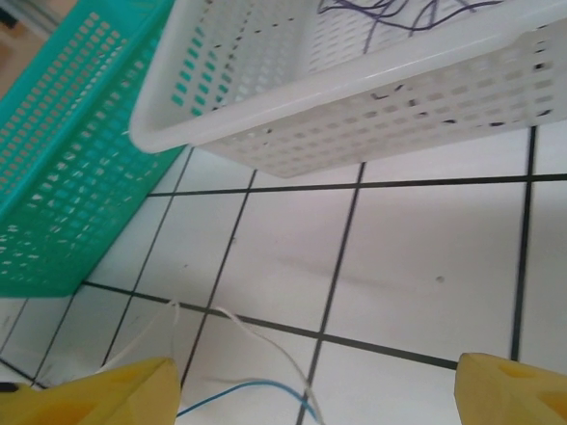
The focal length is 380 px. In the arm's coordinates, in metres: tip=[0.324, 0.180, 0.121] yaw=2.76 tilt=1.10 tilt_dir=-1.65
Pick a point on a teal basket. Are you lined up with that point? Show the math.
Teal basket: pixel (75, 178)
Spot straight below the gripper: (437, 416)
Error right in the picture ≈ -0.248 m
Error up in the picture ≈ 0.190 m
Picture right, in the arm's axes = (cos(yaw), sin(yaw)) = (cos(2.76), sin(2.76)) = (-0.928, 0.372)
Picture up, in the arm's axes = (-sin(yaw), cos(yaw)) = (-0.372, -0.928)
Move = error right × picture right + error up × picture up = -0.248 × (-0.928, 0.372) + 0.190 × (-0.372, -0.928) = (0.159, -0.269) m
New position = tip + move = (0.324, 0.180) + (0.159, -0.269) = (0.483, -0.089) m
Distance to move = √(0.159² + (-0.269)²) = 0.312 m
Lined up (within 0.02 m)? 0.312 ≥ 0.02, so no
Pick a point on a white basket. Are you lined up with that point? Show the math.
White basket: pixel (301, 108)
Spot straight below the gripper: (437, 416)
Error right in the picture ≈ -0.007 m
Error up in the picture ≈ 0.104 m
Picture right, in the arm's axes = (cos(yaw), sin(yaw)) = (cos(2.76), sin(2.76)) = (-0.928, 0.372)
Picture up, in the arm's axes = (-sin(yaw), cos(yaw)) = (-0.372, -0.928)
Move = error right × picture right + error up × picture up = -0.007 × (-0.928, 0.372) + 0.104 × (-0.372, -0.928) = (-0.032, -0.099) m
New position = tip + move = (0.324, 0.180) + (-0.032, -0.099) = (0.292, 0.081) m
Distance to move = √((-0.032)² + (-0.099)²) = 0.104 m
Lined up (within 0.02 m)? 0.104 ≥ 0.02, so no
